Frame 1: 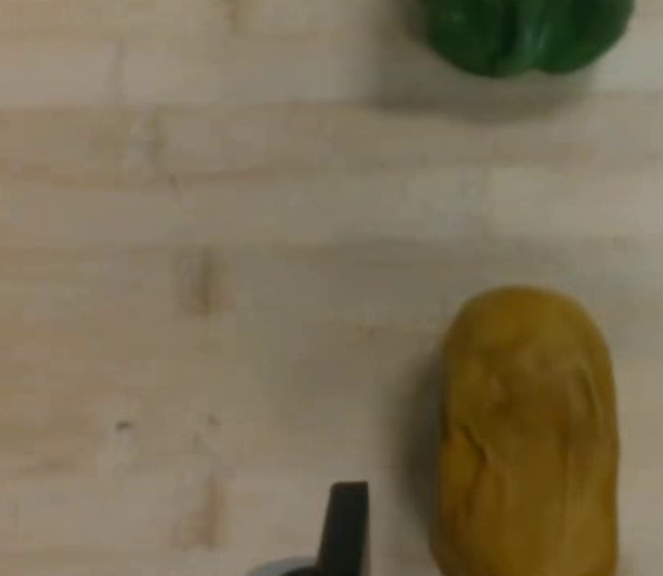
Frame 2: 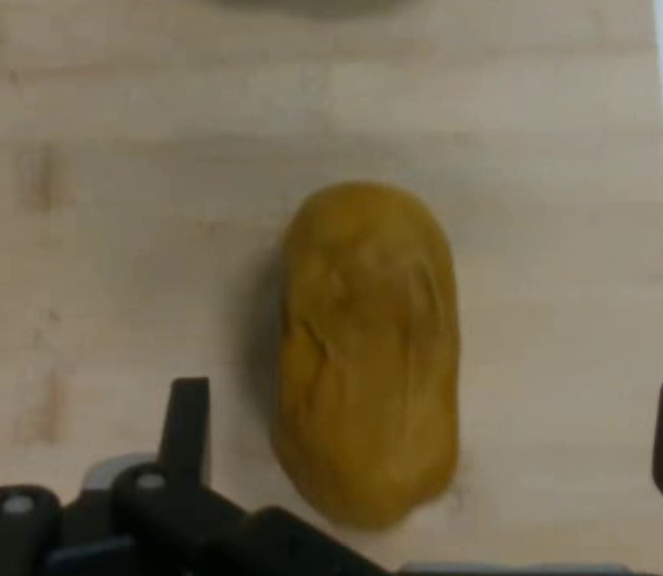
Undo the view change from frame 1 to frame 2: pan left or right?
Left.
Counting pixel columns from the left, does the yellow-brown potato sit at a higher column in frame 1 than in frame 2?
Yes.
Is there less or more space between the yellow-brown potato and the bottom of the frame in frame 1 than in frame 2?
Less.
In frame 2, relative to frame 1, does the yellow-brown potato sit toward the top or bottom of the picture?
Top.
